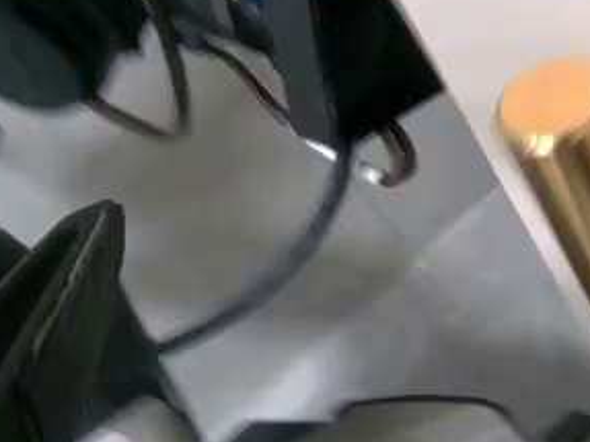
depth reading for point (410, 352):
34 in
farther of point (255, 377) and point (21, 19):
Point (255, 377)
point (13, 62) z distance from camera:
13 in
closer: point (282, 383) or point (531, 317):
Point (531, 317)
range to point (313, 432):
34 in
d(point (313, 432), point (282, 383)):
4 in
